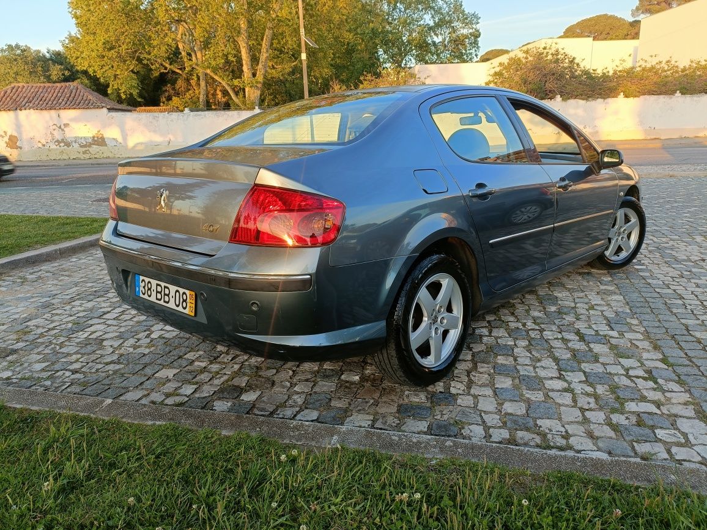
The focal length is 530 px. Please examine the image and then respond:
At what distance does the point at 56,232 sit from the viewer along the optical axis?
23.2ft

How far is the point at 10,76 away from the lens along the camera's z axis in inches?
1841

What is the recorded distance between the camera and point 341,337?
2.47 meters

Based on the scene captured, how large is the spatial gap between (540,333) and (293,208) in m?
2.27

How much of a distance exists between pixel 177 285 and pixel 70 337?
1.77m

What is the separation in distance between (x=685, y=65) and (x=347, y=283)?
4535 cm

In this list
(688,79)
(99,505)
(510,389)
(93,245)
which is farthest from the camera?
(688,79)

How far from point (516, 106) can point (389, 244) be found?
6.61 feet

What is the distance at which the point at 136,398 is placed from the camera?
2.96m

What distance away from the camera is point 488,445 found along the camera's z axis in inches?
91.1

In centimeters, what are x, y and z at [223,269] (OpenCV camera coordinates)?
(-59, 2, 240)

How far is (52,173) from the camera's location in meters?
19.5

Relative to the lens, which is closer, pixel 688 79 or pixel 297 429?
pixel 297 429

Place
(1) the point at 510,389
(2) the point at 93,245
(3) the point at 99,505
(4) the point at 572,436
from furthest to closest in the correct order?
(2) the point at 93,245 → (1) the point at 510,389 → (4) the point at 572,436 → (3) the point at 99,505

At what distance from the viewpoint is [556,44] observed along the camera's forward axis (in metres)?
35.1

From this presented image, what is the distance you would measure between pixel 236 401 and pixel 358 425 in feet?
2.38

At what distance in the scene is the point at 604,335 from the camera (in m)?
3.67

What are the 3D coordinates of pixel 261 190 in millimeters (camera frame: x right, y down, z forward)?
(-412, -334, 2354)

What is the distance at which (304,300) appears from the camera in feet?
7.64

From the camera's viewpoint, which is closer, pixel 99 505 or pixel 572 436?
pixel 99 505

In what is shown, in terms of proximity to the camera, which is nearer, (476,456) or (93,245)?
(476,456)

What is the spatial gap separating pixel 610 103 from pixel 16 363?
108 feet

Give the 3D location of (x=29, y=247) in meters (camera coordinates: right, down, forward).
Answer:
(-3.85, -0.20, 6.24)
